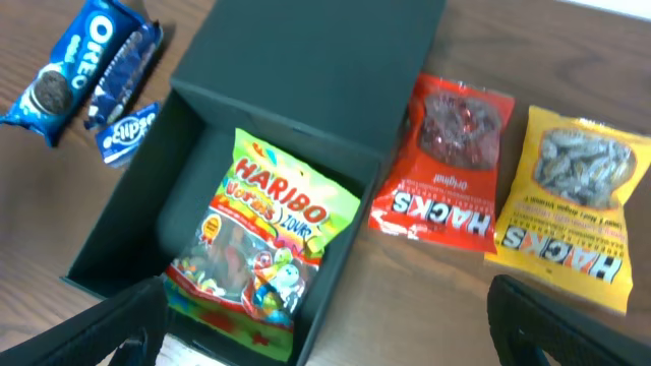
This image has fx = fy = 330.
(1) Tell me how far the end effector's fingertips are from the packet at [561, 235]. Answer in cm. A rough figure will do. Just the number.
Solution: 28
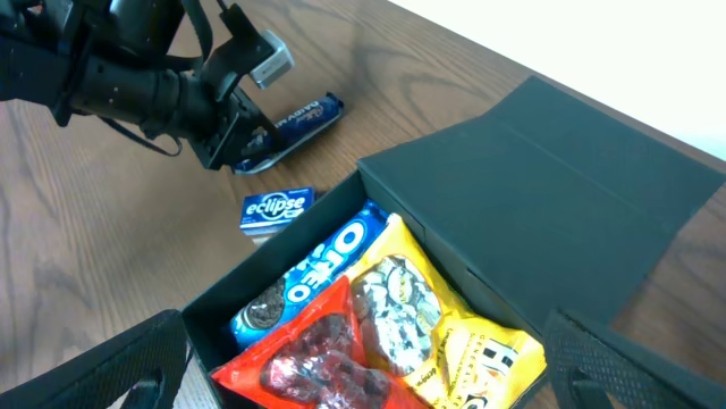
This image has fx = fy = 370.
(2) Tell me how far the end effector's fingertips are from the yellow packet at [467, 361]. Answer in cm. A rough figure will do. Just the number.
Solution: 17
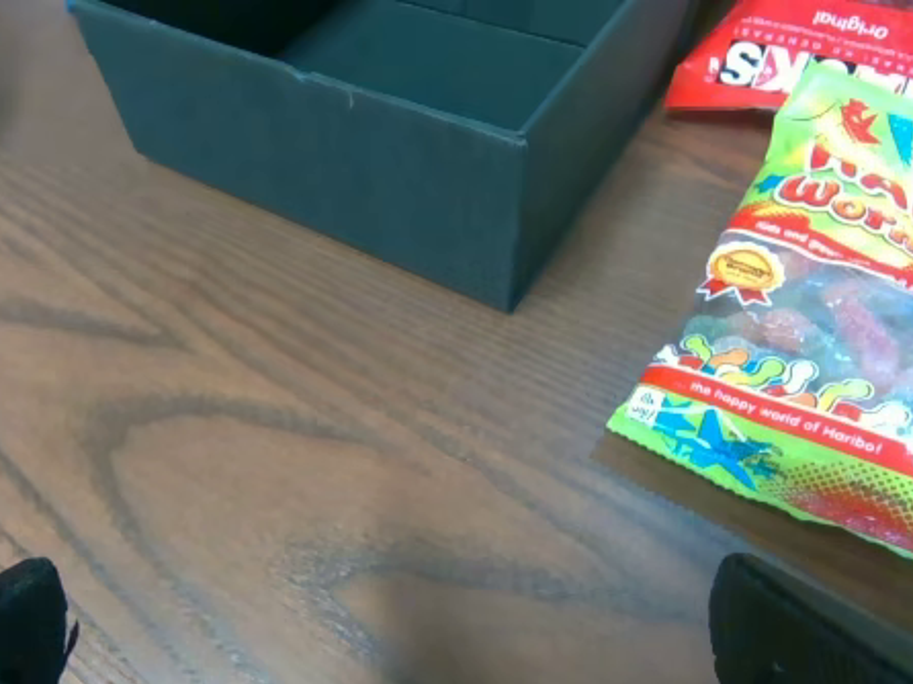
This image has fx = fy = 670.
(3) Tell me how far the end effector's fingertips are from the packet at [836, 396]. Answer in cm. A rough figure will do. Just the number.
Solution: 17
